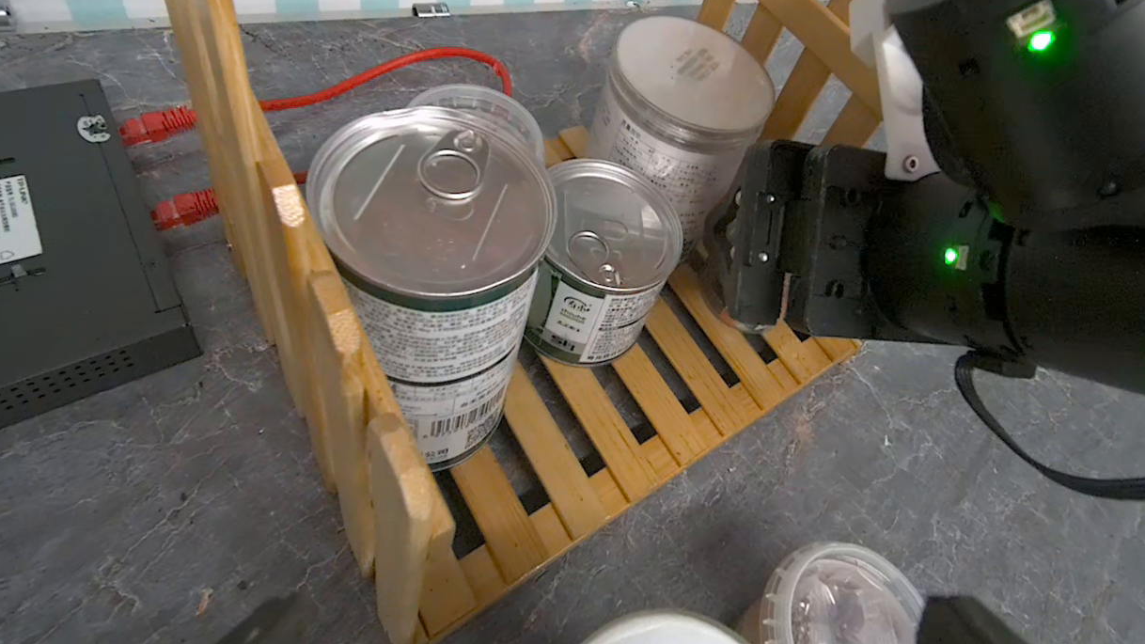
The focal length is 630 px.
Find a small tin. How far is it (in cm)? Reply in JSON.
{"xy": [613, 245], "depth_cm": 28.6}
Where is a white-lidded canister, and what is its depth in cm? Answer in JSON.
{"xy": [688, 93], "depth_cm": 30.7}
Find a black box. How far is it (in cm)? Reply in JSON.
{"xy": [11, 289], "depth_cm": 25.6}
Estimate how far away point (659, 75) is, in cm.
30.9
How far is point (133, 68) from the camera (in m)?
0.37
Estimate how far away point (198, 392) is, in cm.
27.7
